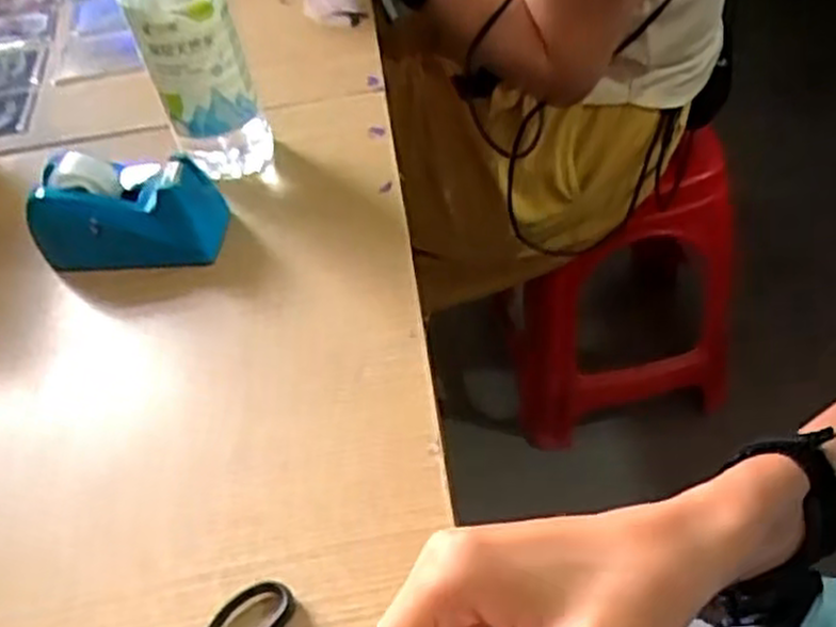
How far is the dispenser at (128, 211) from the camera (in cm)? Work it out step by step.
Edges: (26, 213), (230, 213)
Physical size ≈ 13.1 cm
Apparent size = 230 − 26 = 204 px
Focal length ≈ 820 px
Distance = focal length × physical size ÷ apparent size = 820 × 13.1 ÷ 204 = 52.7 cm
